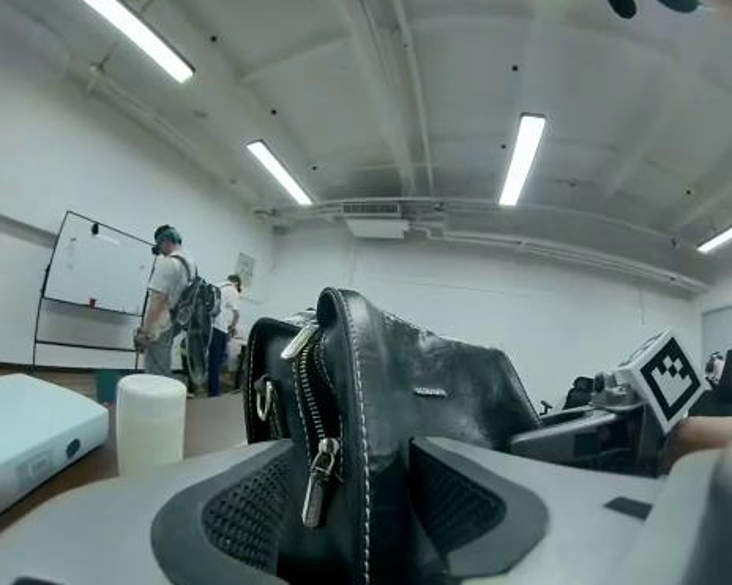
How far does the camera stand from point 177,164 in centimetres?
261.4

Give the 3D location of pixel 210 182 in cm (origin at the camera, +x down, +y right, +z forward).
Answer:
(-178.9, -237.9, 319.0)

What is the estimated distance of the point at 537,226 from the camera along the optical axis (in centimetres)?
343.8

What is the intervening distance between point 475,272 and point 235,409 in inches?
147.99

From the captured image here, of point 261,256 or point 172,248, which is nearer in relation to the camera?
point 172,248

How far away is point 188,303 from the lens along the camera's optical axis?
61.73 inches

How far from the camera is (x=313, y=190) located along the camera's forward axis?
150.18 inches

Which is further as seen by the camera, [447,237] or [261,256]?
[261,256]

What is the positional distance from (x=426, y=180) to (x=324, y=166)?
152.9cm

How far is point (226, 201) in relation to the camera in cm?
353.0

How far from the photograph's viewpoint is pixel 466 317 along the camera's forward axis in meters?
3.464

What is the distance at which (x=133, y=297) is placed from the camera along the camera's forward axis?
2120mm

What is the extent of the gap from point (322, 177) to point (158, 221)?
2456mm

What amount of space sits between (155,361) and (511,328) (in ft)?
13.699

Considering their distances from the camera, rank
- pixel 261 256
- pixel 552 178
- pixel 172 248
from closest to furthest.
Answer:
pixel 172 248 → pixel 552 178 → pixel 261 256

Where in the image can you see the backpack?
[354, 394]

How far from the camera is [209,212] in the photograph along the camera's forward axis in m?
3.238

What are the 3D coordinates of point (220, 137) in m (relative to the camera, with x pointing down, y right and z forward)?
(-2.156, -1.923, 2.668)
